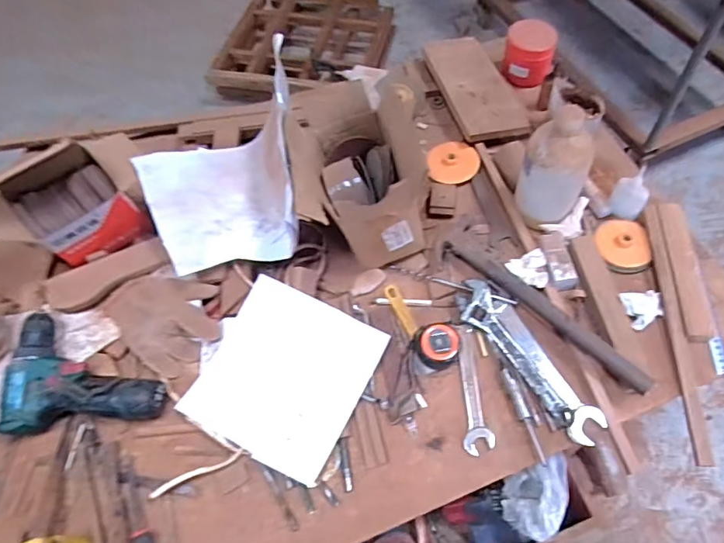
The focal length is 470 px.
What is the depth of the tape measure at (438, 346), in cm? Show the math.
Endpoints: (438, 323), (438, 370)
True span ≈ 6.6 cm
Span in the image = 370 - 323 = 47 px
Distance from the camera = focal length × true span / span in the image = 470 × 6.6 / 47 = 66.0 cm
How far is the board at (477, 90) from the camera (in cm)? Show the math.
Endpoints: (451, 38), (503, 138)
True span ≈ 21.4 cm
Span in the image = √((503 - 451)² + (138 - 38)²) = 113 px
Distance from the camera = focal length × true span / span in the image = 470 × 21.4 / 113 = 89.0 cm
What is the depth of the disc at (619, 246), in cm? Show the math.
Endpoints: (596, 246), (650, 246)
True span ≈ 8.9 cm
Span in the image = 650 - 596 = 54 px
Distance from the camera = focal length × true span / span in the image = 470 × 8.9 / 54 = 77.5 cm
